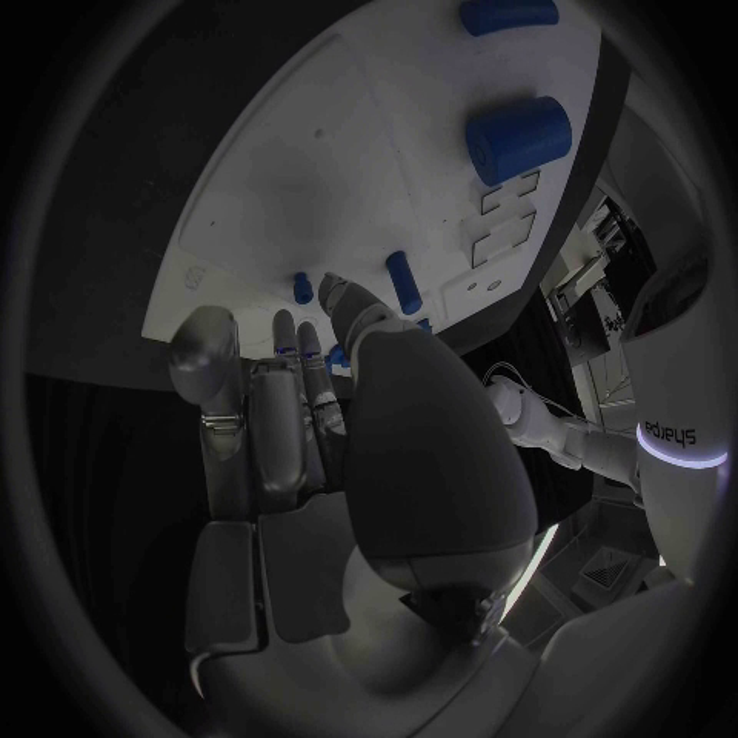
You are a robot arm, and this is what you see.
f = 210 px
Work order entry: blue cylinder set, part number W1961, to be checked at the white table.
Please determine how far apart the spot located at x=385, y=152 and point x=228, y=186 are. [centimetres] Roughly 7 centimeters.
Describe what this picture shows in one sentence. A dim fisheye view shows a grey robotic hand reaching toward a white work surface with several blue cylindrical pieces on it, with white robot parts to the right.
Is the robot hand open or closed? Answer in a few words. Open, fingers partly extended
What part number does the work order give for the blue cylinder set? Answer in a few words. W1961
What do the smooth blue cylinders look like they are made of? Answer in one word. Plastic
